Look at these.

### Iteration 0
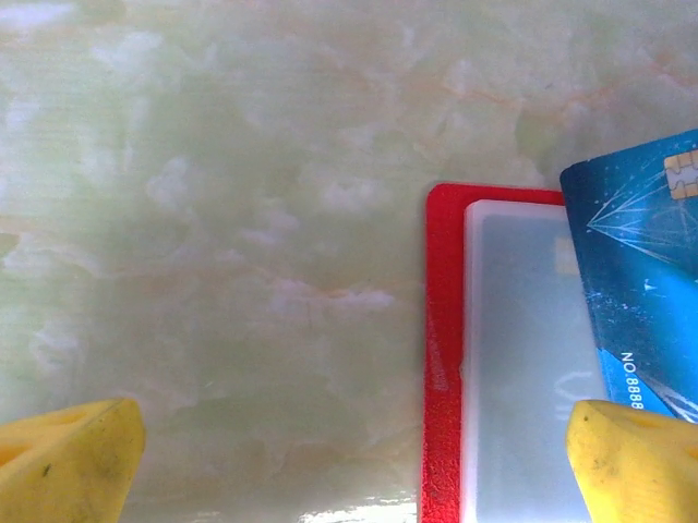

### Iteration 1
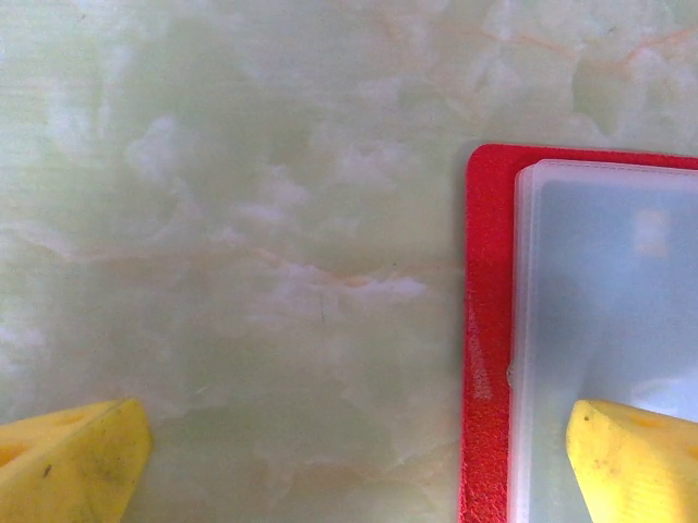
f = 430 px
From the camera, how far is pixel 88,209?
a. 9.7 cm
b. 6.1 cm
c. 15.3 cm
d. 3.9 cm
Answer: a
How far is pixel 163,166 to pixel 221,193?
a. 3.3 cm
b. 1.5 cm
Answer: b
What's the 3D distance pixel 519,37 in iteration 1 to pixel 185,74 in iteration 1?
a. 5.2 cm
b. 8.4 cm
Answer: b
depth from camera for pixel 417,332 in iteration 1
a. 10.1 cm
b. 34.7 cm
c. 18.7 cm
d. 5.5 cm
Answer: a
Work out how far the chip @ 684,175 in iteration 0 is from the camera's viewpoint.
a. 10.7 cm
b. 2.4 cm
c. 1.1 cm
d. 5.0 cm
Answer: a
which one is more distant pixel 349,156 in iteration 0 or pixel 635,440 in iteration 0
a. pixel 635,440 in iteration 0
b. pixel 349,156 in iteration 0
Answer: b
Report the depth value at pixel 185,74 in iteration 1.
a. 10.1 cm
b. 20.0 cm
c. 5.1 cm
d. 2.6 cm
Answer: a
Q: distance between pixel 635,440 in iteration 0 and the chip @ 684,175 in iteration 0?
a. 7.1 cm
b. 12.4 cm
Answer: a
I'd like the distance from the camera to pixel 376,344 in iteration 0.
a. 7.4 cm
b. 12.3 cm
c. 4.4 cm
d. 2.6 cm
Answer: b
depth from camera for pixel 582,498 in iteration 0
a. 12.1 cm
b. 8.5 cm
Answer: a
